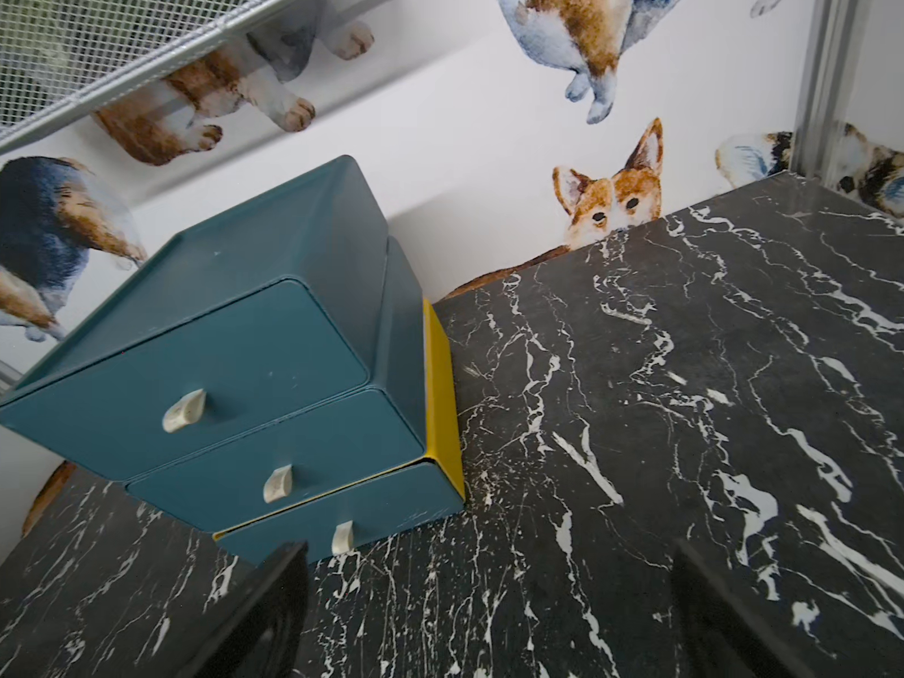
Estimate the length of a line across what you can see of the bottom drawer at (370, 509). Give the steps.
Physical span ≈ 18.7 cm
Opposite edges: (239, 556), (450, 482)
Span in pixels = √((450 − 239)² + (556 − 482)²) = 224 px
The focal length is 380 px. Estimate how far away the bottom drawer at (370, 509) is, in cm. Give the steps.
Depth = focal length × physical span ÷ span in pixels = 380 × 18.7 ÷ 224 = 31.7 cm
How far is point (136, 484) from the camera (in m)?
0.247
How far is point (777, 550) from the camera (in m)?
0.231
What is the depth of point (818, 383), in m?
0.290
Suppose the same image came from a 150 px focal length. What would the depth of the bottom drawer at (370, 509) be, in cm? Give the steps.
Depth = focal length × physical span ÷ span in pixels = 150 × 18.7 ÷ 224 = 12.5 cm
